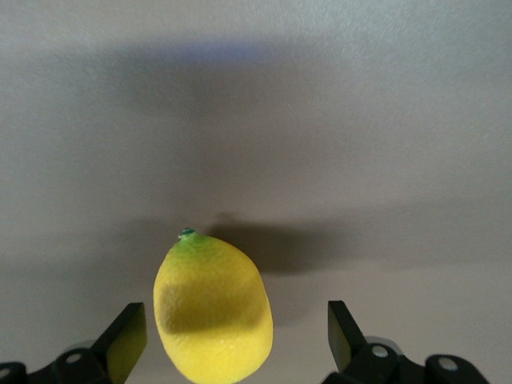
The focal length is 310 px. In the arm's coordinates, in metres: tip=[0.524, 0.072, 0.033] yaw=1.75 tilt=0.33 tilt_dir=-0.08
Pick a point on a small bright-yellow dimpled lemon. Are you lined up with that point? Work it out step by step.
Small bright-yellow dimpled lemon: pixel (212, 313)
Where the gripper would land: (237, 305)
Gap right in the picture ≈ -0.007 m
Gap up in the picture ≈ 0.017 m (measured in the arm's xy plane; from this camera angle, the point appears below the landing spot)
Picture right, in the arm's axes = (cos(yaw), sin(yaw)) = (cos(1.75), sin(1.75)) = (-0.178, 0.984)
Picture up, in the arm's axes = (-sin(yaw), cos(yaw)) = (-0.984, -0.178)
Move = gap right × picture right + gap up × picture up = -0.007 × (-0.178, 0.984) + 0.017 × (-0.984, -0.178) = (-0.015, -0.010) m
Target = tip + move = (0.524, 0.072) + (-0.015, -0.010) = (0.509, 0.062) m
Length of the move = √((-0.015)² + (-0.010)²) = 0.018 m
Lined up (within 0.02 m)? 0.018 < 0.02, so yes
